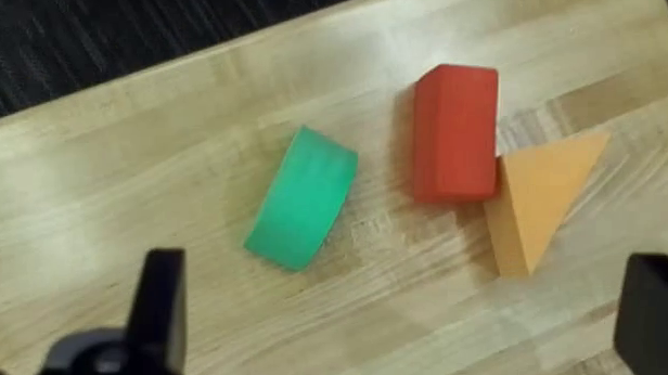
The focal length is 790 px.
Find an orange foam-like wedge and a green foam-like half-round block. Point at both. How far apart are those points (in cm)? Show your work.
Orange foam-like wedge: pixel (546, 188), depth ≈ 46.2 cm
Green foam-like half-round block: pixel (304, 199), depth ≈ 43.6 cm
Gap in the image plane ≈ 14.2 cm
Depth gap = 46.2 − 43.6 = 2.6 cm
Distance = √(gap in the image plane² + depth gap²) = √(14.2² + 2.6²) = 14.4 cm
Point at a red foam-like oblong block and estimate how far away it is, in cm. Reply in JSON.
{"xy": [455, 136], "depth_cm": 45.4}
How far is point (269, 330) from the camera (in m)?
0.463
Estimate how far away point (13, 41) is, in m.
1.418
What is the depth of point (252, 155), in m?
0.472
